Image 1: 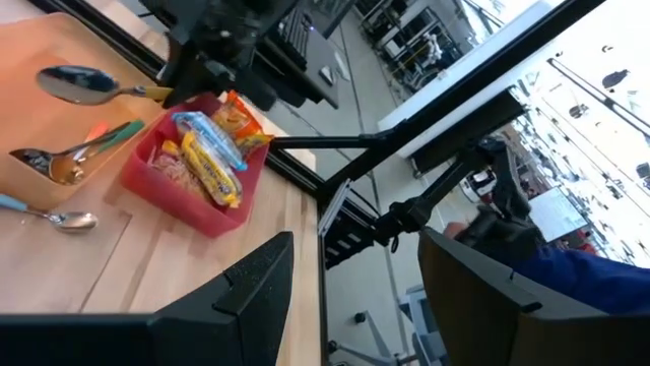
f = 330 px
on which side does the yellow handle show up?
left

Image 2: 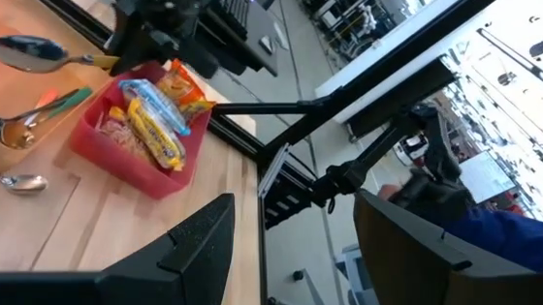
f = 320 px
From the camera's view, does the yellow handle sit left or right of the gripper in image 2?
left

